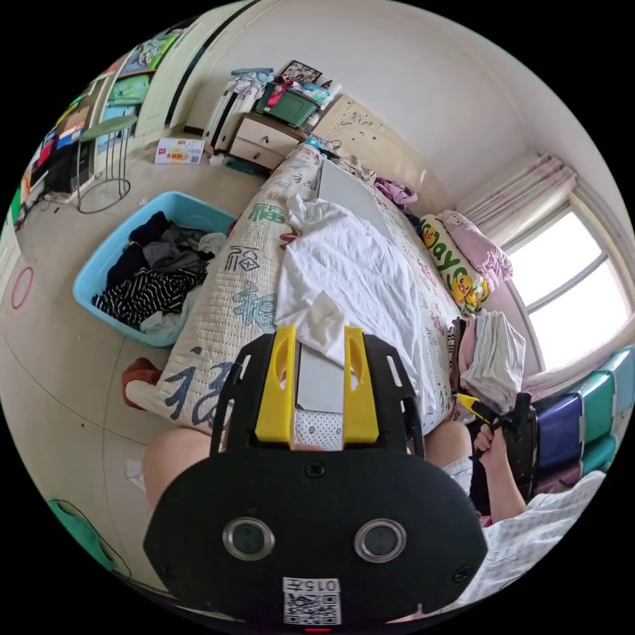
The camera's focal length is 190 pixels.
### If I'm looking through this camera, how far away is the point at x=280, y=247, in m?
0.370

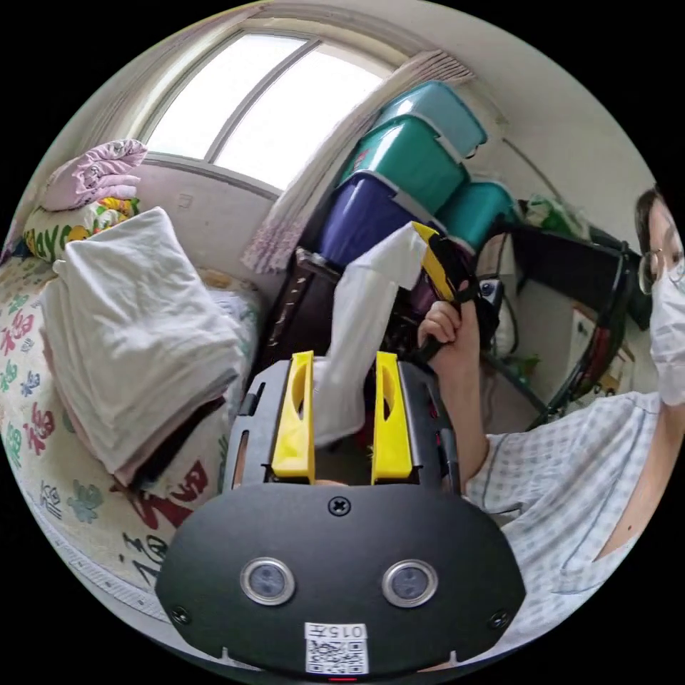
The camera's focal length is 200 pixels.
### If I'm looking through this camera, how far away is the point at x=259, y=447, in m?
0.067

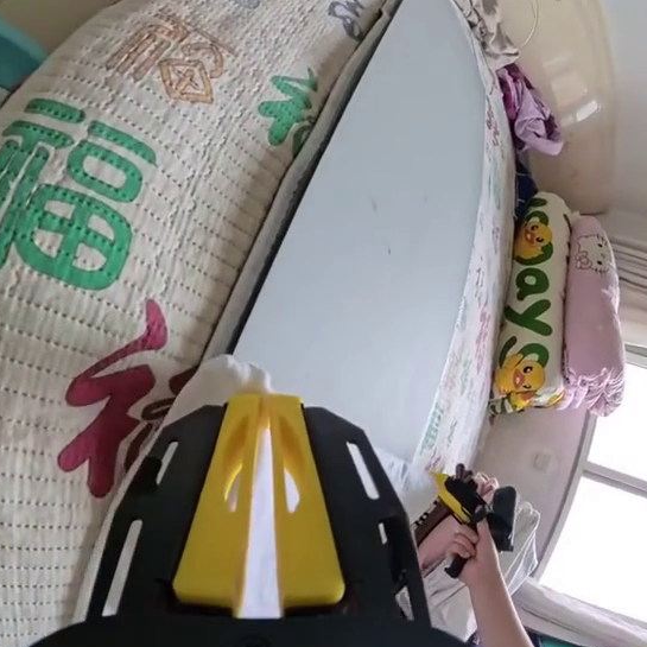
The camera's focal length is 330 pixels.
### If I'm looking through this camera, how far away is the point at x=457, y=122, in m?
0.576

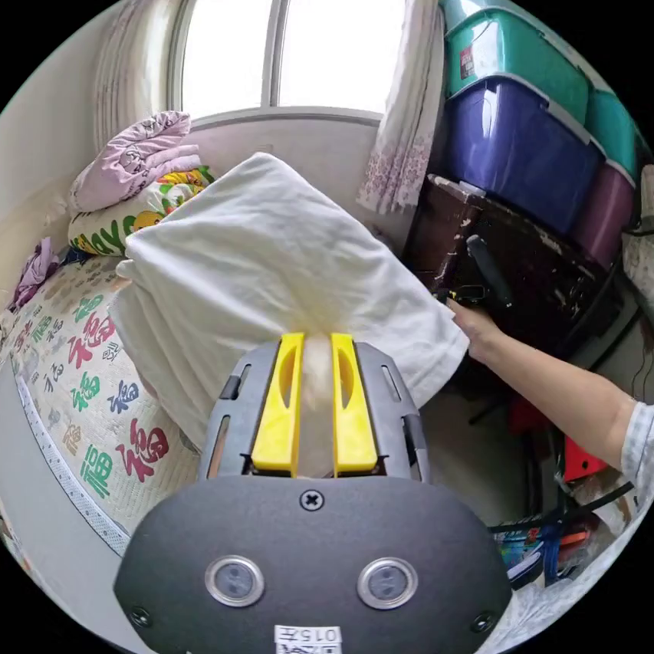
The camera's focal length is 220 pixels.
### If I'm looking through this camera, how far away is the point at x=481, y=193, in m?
0.370

